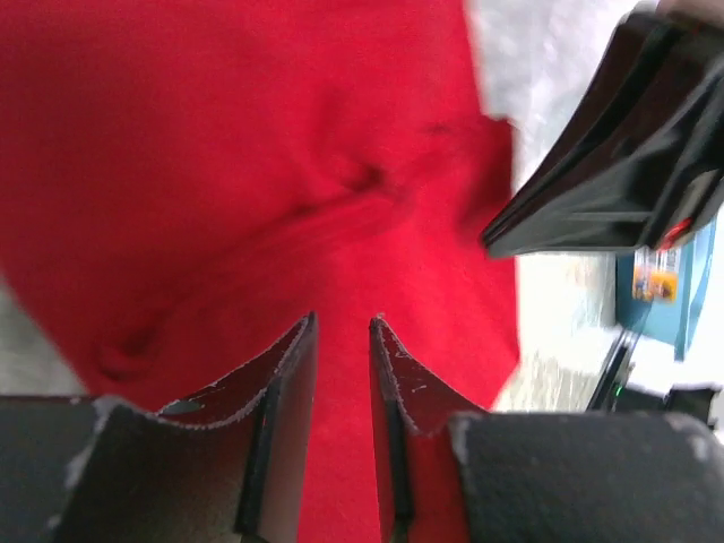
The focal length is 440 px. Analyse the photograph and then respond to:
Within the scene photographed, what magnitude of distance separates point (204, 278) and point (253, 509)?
3.56 inches

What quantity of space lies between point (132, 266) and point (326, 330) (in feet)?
0.278

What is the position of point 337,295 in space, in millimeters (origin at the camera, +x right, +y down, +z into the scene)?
(-10, 9, 195)

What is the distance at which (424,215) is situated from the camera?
0.762 feet

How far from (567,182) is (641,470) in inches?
8.09

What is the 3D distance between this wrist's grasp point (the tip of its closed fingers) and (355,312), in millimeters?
55

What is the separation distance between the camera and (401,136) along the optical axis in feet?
0.686

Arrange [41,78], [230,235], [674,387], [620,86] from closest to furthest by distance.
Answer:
[41,78] → [230,235] → [620,86] → [674,387]

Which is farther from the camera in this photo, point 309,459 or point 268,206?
point 309,459

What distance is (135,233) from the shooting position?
13.0 centimetres

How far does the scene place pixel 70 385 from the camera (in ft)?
0.412

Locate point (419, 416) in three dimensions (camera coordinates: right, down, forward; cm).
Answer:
(0.9, 2.3, 7.0)

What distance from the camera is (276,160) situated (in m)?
0.160

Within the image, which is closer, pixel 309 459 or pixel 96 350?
pixel 96 350

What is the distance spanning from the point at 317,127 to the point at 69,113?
0.085 metres

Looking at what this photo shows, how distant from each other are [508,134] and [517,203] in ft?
0.210

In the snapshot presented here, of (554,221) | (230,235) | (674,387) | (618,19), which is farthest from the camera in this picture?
(674,387)

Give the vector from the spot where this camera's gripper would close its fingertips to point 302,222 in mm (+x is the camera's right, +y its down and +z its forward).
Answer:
(-16, -38, 21)

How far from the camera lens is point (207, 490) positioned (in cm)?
5.7

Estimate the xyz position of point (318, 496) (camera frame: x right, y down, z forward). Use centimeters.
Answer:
(-1.9, 10.1, 20.0)

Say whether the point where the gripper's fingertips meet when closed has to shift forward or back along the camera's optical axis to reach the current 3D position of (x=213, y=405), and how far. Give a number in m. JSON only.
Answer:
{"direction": "back", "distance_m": 0.075}

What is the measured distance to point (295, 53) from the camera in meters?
0.162

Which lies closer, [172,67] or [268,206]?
[172,67]

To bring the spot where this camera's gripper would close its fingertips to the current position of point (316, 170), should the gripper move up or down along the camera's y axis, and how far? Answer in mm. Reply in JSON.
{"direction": "up", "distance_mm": 59}

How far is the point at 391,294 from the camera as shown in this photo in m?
0.219

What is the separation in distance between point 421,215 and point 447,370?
10.1cm

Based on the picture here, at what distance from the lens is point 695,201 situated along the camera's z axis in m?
0.207
